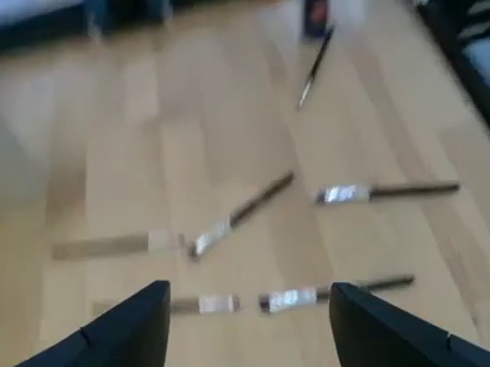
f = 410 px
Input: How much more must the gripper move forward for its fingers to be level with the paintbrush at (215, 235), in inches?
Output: 10.8 inches.
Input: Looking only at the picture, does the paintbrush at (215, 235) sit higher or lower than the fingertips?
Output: Higher.
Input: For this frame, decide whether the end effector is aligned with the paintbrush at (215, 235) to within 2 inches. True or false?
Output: False.
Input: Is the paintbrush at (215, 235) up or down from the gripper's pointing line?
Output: Down.
